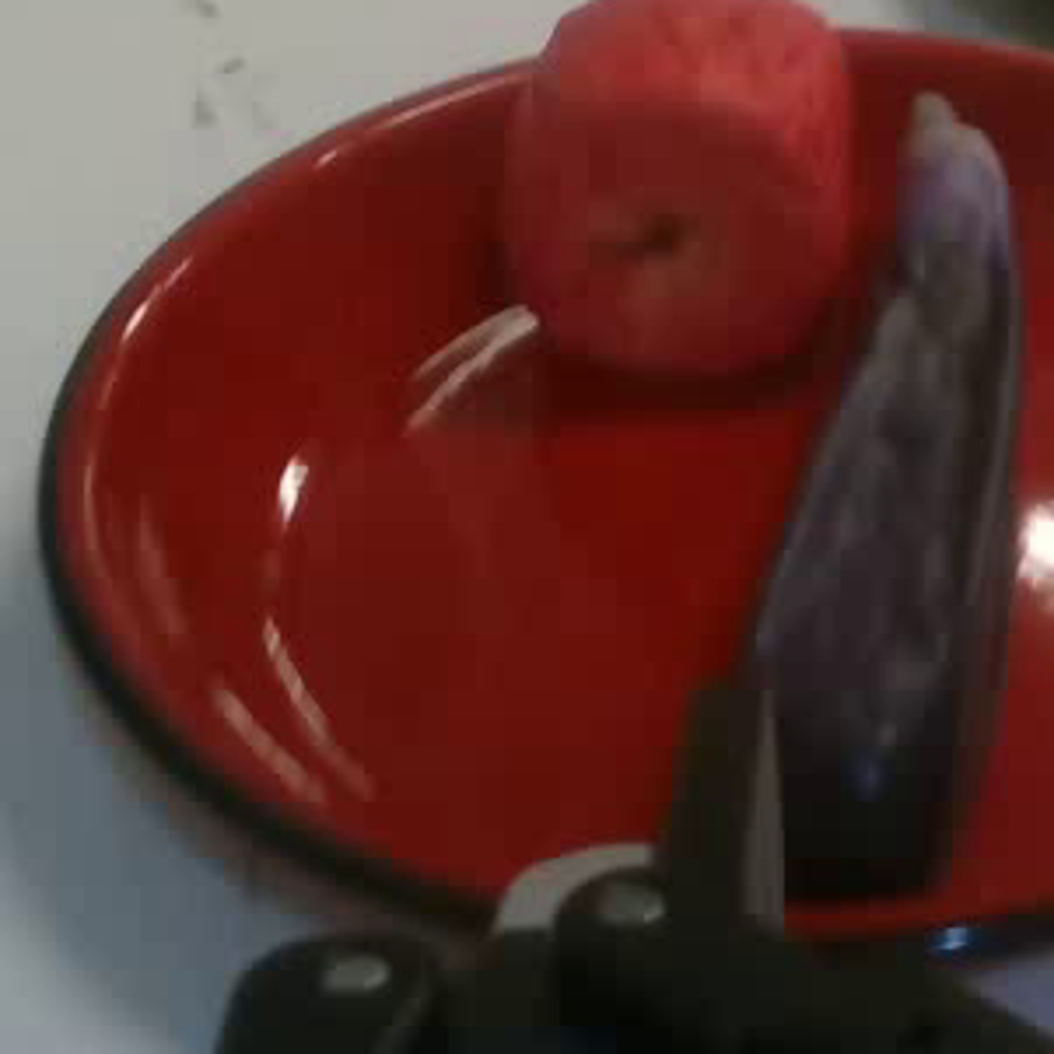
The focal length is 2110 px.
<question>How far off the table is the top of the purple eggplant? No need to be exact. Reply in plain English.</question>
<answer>Measured up from the table, the highest point of the purple eggplant is at 0.04m.</answer>
